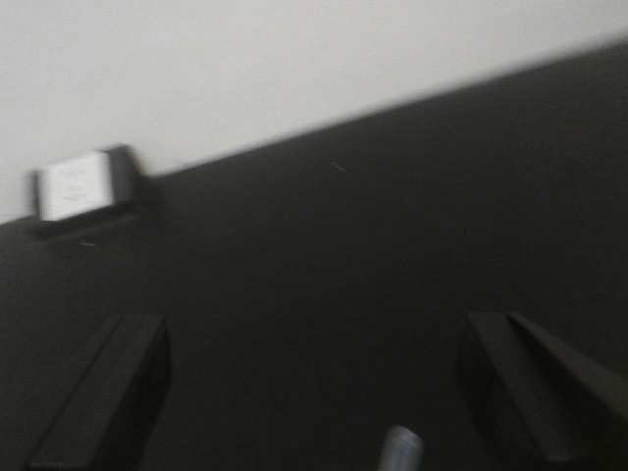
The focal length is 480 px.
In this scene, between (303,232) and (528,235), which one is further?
(303,232)

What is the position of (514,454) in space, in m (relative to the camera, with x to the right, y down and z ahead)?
(0.034, 0.040, 0.083)

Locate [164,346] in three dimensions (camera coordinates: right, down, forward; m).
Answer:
(-0.035, 0.030, 0.112)

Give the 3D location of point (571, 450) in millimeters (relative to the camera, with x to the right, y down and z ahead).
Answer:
(39, 35, 74)

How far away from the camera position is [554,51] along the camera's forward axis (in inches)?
27.60

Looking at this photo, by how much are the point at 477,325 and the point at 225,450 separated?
0.32m

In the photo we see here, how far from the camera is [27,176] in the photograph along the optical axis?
0.68 metres

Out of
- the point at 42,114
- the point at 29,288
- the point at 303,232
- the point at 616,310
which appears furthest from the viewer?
the point at 42,114

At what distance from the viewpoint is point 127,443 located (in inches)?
3.46

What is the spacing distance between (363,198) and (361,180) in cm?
3.6

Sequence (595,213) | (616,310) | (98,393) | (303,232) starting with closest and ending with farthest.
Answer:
(98,393)
(616,310)
(595,213)
(303,232)

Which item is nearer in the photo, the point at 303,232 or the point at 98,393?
the point at 98,393

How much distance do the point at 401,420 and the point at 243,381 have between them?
137 millimetres

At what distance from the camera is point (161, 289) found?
1.721ft

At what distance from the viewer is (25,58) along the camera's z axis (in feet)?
1.94

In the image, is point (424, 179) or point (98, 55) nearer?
point (424, 179)

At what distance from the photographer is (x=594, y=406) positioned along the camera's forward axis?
7.6cm

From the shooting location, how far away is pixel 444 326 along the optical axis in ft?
1.32

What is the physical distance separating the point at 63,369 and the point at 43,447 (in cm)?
2.3

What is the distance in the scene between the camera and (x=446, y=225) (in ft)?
1.61

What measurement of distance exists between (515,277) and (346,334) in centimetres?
15.5

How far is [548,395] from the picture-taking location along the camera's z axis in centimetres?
8.6

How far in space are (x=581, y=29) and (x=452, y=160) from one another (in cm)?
31.5
